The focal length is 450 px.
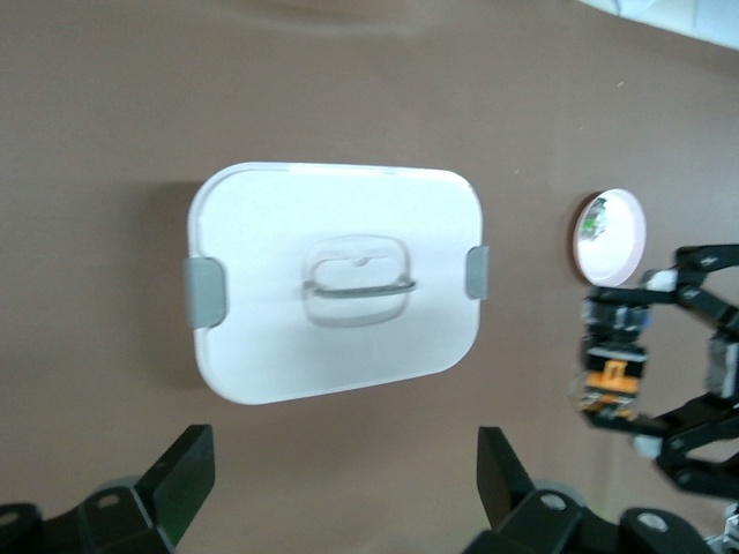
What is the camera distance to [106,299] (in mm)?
510

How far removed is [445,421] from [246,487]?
32.5 cm

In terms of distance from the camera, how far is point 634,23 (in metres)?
0.807

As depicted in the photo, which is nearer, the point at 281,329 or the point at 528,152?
the point at 281,329

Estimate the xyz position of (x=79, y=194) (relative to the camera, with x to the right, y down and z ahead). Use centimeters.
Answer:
(-32.2, -9.6, 48.5)

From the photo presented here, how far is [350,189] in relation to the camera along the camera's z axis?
1.507 feet

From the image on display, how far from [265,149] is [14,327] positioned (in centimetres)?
34.1

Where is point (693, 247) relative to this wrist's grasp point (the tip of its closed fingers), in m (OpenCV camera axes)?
(0.193, -0.082, 0.089)

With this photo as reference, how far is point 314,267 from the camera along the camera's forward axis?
455mm

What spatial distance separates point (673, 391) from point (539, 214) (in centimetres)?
58.7

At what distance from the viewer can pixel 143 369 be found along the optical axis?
0.536 metres

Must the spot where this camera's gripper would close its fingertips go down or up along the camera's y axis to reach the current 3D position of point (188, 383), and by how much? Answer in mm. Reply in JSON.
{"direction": "down", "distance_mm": 66}

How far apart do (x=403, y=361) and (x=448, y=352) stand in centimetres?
6.2

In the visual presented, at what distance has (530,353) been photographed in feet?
2.640

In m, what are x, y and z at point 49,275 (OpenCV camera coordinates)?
(-0.353, -0.007, 0.483)

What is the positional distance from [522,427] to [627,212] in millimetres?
450

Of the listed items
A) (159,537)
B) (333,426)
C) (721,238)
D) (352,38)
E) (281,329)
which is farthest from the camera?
(721,238)

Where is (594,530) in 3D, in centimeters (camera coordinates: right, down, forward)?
(5.1, 5.7, 10.1)

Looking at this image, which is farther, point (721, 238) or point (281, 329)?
point (721, 238)

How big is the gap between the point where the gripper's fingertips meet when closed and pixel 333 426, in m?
0.515

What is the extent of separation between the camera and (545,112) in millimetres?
747

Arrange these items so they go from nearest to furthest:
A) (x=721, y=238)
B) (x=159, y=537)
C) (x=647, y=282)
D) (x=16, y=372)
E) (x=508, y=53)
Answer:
(x=159, y=537), (x=647, y=282), (x=16, y=372), (x=508, y=53), (x=721, y=238)

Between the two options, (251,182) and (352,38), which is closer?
(251,182)

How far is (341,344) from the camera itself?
481 mm

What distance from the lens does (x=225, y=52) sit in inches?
20.82

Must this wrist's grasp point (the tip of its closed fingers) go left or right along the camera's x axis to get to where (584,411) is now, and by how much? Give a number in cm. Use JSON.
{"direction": "right", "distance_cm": 15.0}

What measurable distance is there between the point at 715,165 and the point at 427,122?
2.422ft
